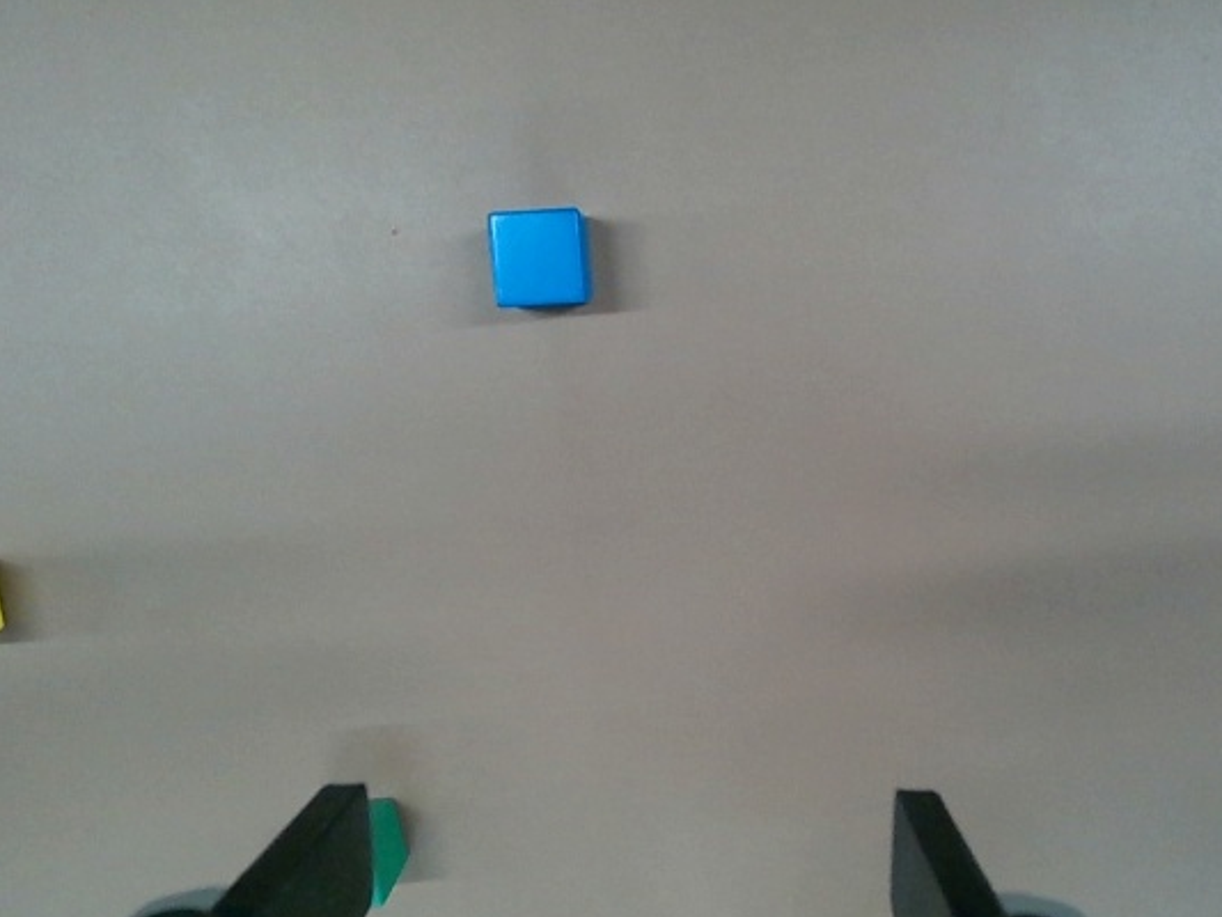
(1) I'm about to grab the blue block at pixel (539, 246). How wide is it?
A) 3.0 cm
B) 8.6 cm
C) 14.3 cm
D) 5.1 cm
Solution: D
